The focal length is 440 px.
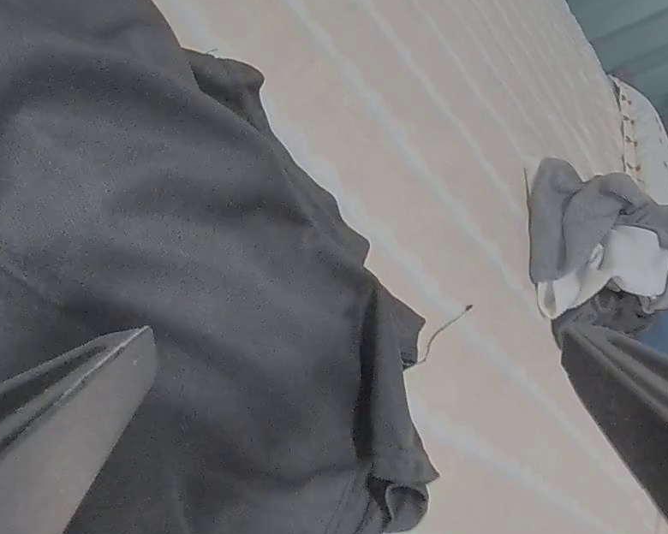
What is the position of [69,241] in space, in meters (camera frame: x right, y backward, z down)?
(-0.089, -0.141, -0.004)

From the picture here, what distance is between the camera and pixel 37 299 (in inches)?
5.33

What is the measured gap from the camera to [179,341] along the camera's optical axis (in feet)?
0.552

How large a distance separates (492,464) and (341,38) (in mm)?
336

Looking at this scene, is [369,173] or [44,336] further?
[369,173]

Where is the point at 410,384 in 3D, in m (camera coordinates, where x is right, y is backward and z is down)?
(0.046, -0.283, 0.074)

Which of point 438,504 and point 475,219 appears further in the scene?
point 475,219

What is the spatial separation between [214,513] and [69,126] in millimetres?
155

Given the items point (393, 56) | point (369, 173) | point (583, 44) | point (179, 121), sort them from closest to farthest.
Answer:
point (179, 121), point (369, 173), point (393, 56), point (583, 44)

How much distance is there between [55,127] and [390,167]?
0.208m

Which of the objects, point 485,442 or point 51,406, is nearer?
point 51,406

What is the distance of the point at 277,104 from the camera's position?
0.752ft

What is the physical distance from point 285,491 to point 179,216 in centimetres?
12.6

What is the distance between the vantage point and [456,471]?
305 millimetres

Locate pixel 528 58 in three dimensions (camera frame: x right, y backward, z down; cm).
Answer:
(29.1, -56.7, -29.2)

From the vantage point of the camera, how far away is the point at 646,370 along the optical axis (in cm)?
7.0

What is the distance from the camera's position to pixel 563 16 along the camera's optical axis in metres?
0.871

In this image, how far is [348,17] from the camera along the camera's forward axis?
0.281 meters

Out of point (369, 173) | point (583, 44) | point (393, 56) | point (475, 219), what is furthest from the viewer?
point (583, 44)

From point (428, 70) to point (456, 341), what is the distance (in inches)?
8.74

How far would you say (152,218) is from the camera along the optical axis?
6.37 inches

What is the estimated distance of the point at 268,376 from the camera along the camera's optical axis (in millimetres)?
193

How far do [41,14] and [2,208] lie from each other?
7.1cm
